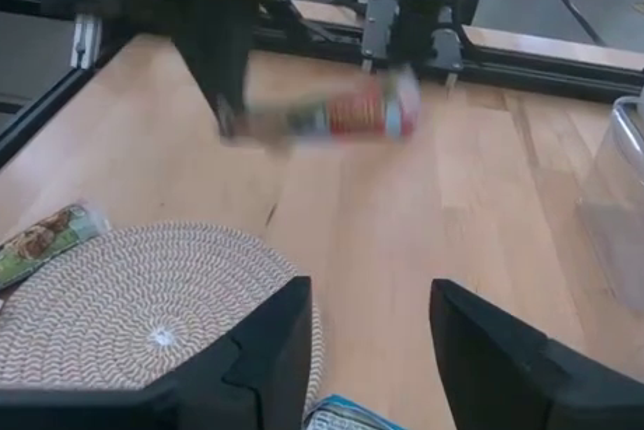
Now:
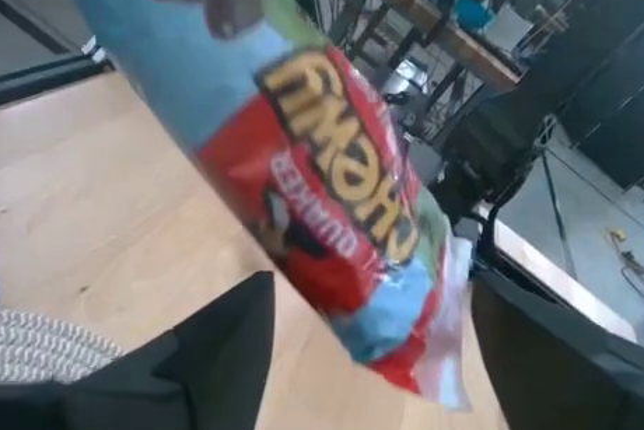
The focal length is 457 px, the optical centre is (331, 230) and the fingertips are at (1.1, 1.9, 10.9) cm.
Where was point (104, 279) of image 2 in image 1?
[171, 192]
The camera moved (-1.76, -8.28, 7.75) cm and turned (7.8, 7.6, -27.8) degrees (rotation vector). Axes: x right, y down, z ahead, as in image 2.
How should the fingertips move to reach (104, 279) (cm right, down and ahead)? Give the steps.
Same point in image 1: (171, 192)
Lens distortion: small
With the camera's turn undone = (171, 192) rotated by (-7.8, -7.6, 27.8) degrees = (128, 164)
Parallax in y = 164 - 279 = -115 px
Pixels from centre = 164 - 230 = -66 px
Depth = (focal length · move down - pixels from centre · move ahead) / parallax = (457 · (-8.28) - (-66) · 7.75) / (-115) = (-3783.96 - (-511.5)) / (-115) = -3272.46 / (-115) = 28.5 cm
Right of the camera = (x - centre x) · depth / focal length = (104 - 331) · 28.5 / 457 = -14.2 cm
Down from the camera = (y - centre y) · depth / focal length = (279 - 230) · 28.5 / 457 = 3.1 cm
Offset = (right, down, depth) - fingertips = (-14.2, 3.1, 28.5) - (1.1, 1.9, 10.9) = (-15.3, 1.2, 17.6) cm
Would the fingertips close on that exact spot? no
